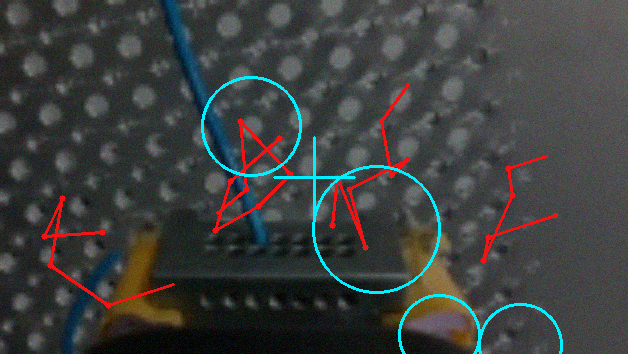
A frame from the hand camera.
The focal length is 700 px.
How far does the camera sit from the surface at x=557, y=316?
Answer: 0.329 m.
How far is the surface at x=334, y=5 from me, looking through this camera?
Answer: 0.294 m.
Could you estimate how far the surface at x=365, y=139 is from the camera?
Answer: 0.309 m.
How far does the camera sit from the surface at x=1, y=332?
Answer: 0.337 m.
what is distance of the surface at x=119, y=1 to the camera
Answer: 0.297 m.
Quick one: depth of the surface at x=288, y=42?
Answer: 0.299 m.
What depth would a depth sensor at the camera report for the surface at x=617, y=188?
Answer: 0.312 m.
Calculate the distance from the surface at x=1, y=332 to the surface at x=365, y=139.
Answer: 0.203 m.
